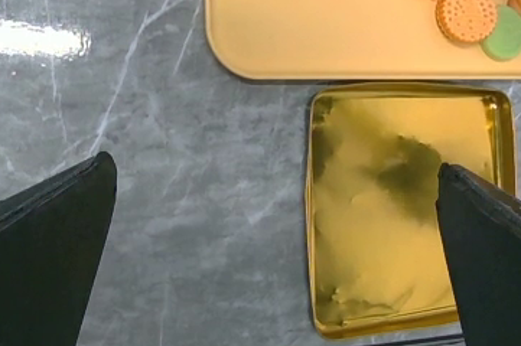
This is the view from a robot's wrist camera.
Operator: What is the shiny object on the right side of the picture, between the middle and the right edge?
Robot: It is a shallow gold tray.
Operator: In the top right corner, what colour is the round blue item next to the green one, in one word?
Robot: Orange
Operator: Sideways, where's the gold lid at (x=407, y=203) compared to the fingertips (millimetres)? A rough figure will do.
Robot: 87 right
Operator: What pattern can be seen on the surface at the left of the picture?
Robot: It is grey with pale, marble-like veins.
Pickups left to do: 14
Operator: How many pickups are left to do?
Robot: 14 pickups
